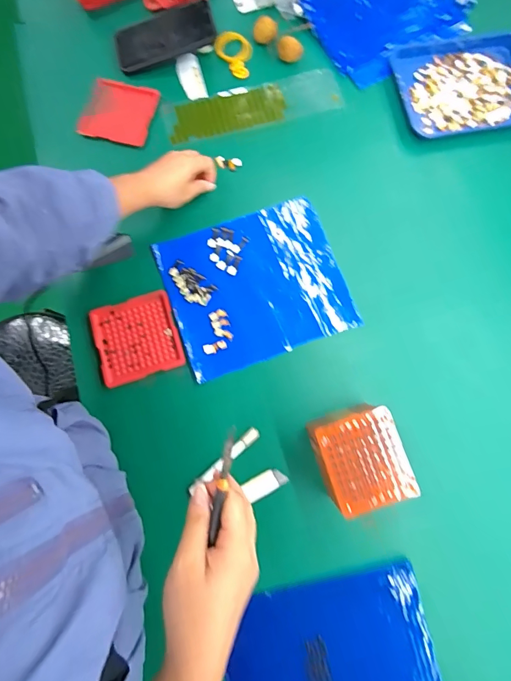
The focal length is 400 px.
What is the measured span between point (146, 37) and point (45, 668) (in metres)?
0.690

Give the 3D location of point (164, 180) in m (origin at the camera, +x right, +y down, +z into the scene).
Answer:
(-0.111, -0.196, 0.441)

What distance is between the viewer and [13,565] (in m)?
0.217

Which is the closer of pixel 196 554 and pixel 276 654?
pixel 196 554

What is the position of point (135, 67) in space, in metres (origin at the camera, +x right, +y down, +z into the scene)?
(-0.185, -0.419, 0.529)

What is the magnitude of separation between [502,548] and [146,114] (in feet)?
2.512

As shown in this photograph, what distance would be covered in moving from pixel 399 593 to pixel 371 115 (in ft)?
2.050

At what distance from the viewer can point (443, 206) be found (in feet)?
2.027

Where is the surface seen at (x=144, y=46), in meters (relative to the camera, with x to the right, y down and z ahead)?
(-0.169, -0.447, 0.519)

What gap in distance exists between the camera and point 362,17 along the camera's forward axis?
566 millimetres

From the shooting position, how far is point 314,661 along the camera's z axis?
494 millimetres

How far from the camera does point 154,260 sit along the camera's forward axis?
0.516 meters

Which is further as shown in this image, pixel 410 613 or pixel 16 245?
pixel 410 613

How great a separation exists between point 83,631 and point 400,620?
1.261 ft

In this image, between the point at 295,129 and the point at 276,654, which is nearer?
the point at 276,654

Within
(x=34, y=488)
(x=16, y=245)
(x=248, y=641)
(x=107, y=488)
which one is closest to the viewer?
(x=34, y=488)

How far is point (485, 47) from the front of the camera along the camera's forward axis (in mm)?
565

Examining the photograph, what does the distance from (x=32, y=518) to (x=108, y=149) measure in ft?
1.582

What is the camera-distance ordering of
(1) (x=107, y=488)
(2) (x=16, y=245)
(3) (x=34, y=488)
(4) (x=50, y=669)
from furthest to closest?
(1) (x=107, y=488)
(2) (x=16, y=245)
(3) (x=34, y=488)
(4) (x=50, y=669)

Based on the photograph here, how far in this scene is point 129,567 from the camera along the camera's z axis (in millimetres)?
413

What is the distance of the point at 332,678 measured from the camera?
0.492 m

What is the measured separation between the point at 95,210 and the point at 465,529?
0.612 m

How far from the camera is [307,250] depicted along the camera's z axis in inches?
21.17
